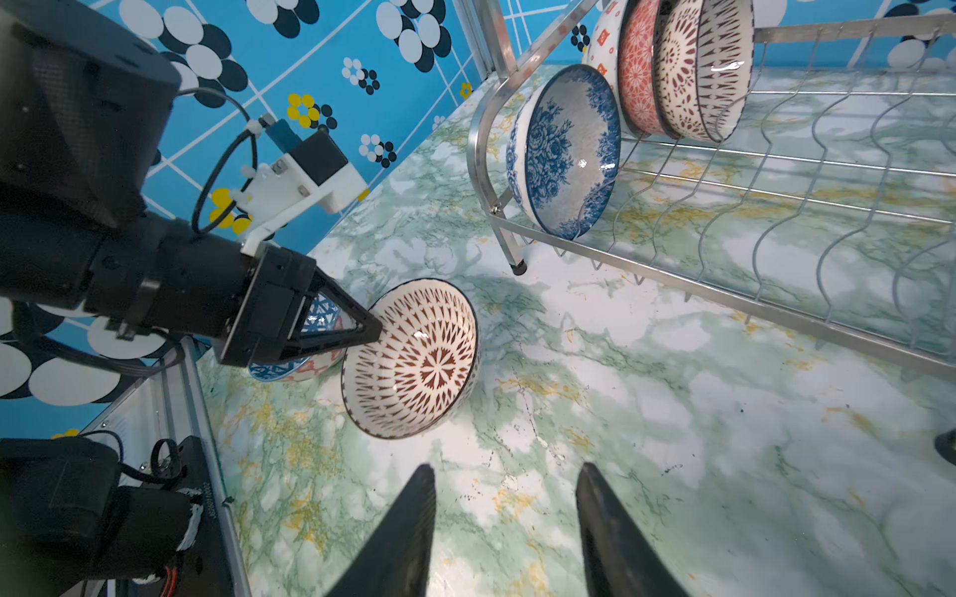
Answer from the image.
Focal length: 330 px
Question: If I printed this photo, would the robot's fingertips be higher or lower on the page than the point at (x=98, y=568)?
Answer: Higher.

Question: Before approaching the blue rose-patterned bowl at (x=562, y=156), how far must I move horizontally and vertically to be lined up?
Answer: 59 millimeters right / 55 millimeters up.

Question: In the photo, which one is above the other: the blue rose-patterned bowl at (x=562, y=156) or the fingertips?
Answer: The blue rose-patterned bowl at (x=562, y=156).

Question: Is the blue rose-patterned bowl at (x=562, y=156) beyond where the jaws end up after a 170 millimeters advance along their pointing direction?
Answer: Yes.

